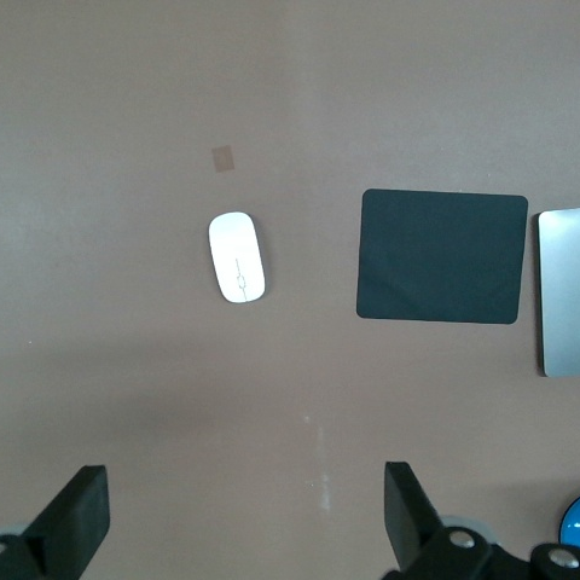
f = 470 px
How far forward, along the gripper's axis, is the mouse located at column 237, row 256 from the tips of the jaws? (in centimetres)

Roughly 42.4 centimetres

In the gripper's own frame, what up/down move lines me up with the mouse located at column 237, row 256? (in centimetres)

Up by 7.3 centimetres

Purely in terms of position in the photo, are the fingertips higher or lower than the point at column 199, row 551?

Higher

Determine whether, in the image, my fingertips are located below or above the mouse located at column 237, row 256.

Below

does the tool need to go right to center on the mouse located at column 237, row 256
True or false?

False

